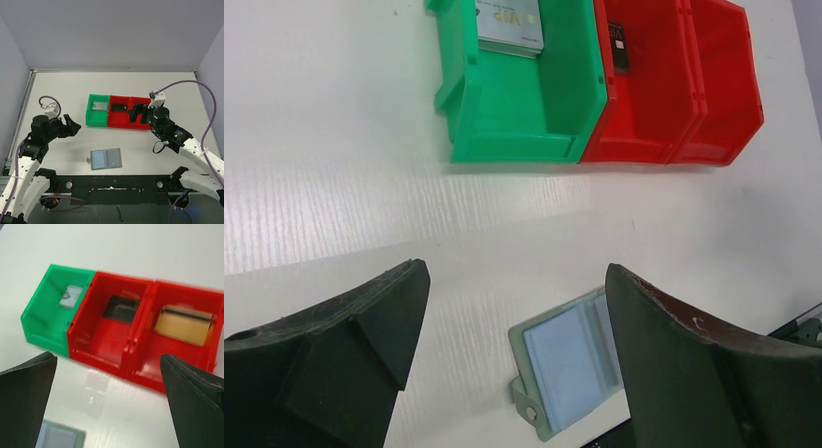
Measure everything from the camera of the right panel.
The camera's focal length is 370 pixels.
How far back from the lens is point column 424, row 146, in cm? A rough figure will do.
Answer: 30 cm
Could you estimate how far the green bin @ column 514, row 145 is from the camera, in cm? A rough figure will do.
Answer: 30 cm
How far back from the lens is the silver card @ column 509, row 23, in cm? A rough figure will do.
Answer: 33 cm
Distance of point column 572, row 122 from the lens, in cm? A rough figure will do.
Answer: 32 cm
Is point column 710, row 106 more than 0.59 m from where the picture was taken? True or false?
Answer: False
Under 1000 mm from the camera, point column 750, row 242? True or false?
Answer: True
